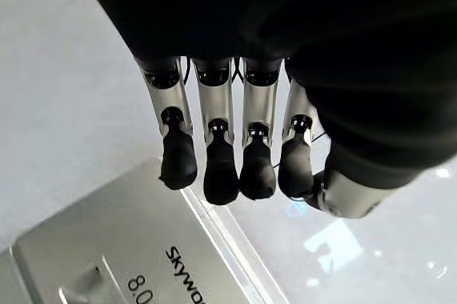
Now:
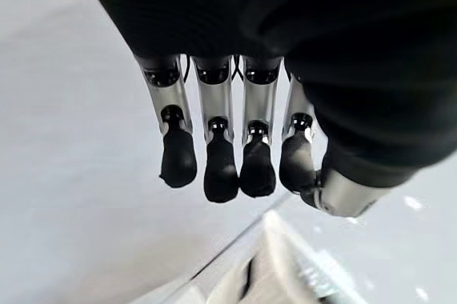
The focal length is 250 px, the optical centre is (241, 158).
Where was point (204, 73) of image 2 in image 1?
on the gripper
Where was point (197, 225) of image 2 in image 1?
hidden
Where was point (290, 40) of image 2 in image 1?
on the gripper
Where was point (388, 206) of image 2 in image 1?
hidden
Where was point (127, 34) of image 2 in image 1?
on the gripper
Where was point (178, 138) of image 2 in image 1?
on the gripper
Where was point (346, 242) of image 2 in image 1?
hidden
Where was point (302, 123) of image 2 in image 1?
on the gripper
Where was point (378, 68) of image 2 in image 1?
on the gripper
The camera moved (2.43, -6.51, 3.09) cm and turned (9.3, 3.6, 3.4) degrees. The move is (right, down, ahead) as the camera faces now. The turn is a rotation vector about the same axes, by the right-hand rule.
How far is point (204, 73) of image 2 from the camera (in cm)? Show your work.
Match in image 1: it moves with the camera, so can't triangulate
Depth by eye ≈ 11.2 cm
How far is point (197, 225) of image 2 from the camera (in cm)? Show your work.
Match in image 1: hidden, so can't triangulate
Depth by eye ≈ 67.2 cm
